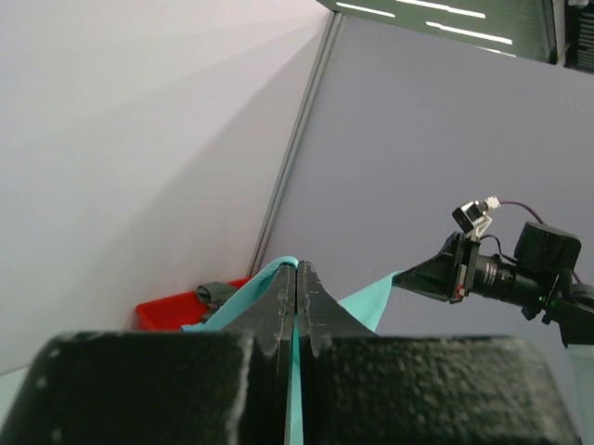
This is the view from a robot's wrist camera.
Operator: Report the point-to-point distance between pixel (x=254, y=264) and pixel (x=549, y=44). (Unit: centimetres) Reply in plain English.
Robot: Straight line: 299.9cm.
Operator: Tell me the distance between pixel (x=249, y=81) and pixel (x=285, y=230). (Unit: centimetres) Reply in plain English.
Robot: Approximately 48.5cm.
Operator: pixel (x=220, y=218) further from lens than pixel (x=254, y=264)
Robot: no
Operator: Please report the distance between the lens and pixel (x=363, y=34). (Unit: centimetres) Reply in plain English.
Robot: Pixel (x=363, y=34) sits about 99.4cm away.
